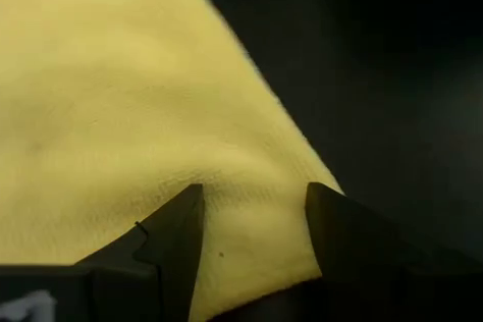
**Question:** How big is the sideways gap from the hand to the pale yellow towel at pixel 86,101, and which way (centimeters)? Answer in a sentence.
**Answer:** I need to move sideways to line up with the pale yellow towel at pixel 86,101, and the move is 6.4 centimeters left.

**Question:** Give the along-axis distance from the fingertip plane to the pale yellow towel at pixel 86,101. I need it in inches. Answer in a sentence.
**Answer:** Ignoring sideways offset, the pale yellow towel at pixel 86,101 is ahead of the fingertips along the gripper's pointing direction by 1.2 inches.

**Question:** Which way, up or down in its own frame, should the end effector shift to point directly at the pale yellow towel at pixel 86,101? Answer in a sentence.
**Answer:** In the gripper's own frame, the vertical direction toward the pale yellow towel at pixel 86,101 is up.

